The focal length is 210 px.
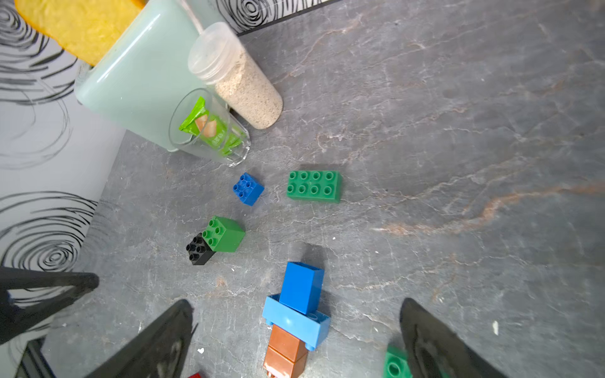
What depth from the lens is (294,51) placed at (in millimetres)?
356

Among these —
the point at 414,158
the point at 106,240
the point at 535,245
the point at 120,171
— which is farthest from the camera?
the point at 120,171

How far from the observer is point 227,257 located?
0.997 ft

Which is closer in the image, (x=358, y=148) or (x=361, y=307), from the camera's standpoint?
(x=361, y=307)

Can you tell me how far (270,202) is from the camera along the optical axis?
11.65 inches

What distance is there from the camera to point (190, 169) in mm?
401

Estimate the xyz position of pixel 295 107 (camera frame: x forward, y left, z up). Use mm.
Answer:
(322, 1, 115)

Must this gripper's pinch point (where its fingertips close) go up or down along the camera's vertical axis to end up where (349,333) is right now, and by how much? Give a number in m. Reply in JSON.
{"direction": "down", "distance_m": 0.084}

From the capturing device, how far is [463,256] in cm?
18.6

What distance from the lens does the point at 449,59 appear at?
23.7 centimetres

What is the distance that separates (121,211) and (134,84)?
0.311 metres

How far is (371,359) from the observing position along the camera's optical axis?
196 millimetres

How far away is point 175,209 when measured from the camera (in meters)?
0.389

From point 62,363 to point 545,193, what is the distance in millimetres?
780

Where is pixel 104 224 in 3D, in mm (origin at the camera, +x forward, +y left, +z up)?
(494, 448, -78)

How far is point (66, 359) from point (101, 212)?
279 mm

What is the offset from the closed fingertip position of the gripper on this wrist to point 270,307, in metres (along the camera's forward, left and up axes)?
(0.127, 0.027, -0.066)

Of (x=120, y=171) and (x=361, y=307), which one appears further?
(x=120, y=171)

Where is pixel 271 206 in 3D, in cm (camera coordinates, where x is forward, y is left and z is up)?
(29.3, 3.4, -2.4)

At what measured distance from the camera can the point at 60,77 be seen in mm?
519

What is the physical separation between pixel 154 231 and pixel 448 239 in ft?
1.502

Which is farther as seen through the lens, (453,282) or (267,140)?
(267,140)

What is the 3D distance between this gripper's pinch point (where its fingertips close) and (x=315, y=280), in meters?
0.126

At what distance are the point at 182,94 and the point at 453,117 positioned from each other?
353 millimetres

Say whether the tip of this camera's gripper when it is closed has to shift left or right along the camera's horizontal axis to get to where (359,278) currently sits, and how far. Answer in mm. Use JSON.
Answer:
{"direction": "right", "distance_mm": 65}

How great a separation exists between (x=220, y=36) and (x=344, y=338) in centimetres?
33.0

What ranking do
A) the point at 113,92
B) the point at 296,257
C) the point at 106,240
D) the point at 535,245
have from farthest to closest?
the point at 106,240 > the point at 113,92 > the point at 296,257 > the point at 535,245
